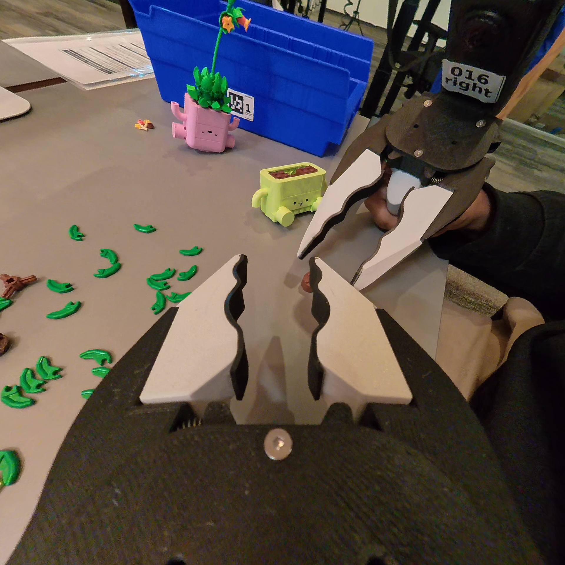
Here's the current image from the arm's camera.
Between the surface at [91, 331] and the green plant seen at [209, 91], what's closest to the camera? The surface at [91, 331]
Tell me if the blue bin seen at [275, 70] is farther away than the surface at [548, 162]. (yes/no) No
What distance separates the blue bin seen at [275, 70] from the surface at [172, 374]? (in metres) Roughly 0.351 metres
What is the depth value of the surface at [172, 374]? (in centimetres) Roughly 6.8 centimetres
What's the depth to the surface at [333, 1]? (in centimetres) Roughly 410.9 centimetres
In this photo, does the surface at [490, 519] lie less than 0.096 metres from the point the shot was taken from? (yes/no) Yes
